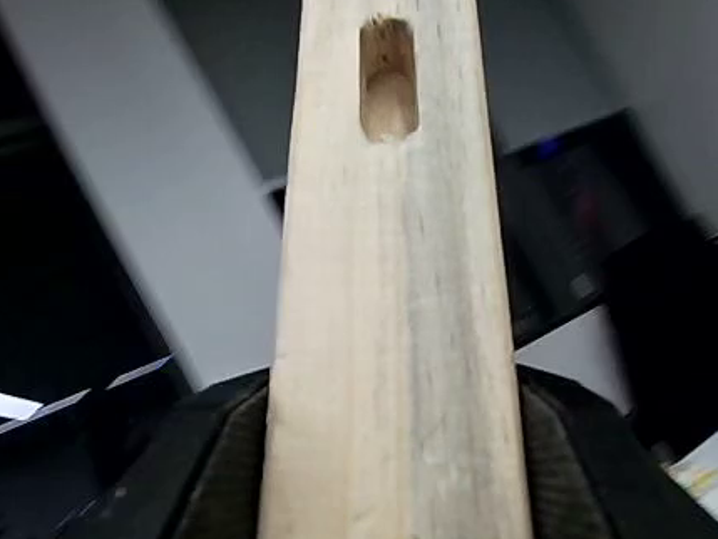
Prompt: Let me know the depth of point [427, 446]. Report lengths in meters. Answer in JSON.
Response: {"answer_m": 0.070}

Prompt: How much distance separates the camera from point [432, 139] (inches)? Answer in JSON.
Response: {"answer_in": 3.7}

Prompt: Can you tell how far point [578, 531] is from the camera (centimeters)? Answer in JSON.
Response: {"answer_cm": 5.5}

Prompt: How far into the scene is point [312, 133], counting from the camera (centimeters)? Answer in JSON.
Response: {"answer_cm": 10.1}

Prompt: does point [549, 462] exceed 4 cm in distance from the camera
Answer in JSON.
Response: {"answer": true}

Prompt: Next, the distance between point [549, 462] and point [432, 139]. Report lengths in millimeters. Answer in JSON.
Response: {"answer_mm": 59}

